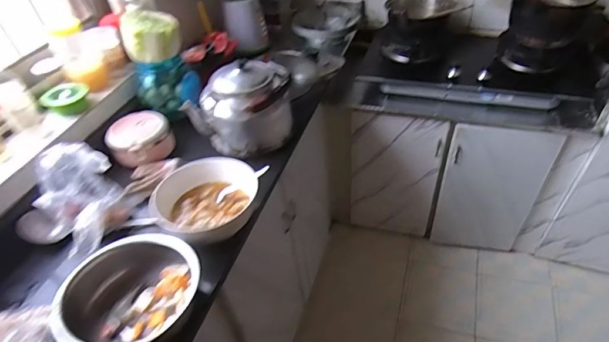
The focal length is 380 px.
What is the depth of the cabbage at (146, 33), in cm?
96.8
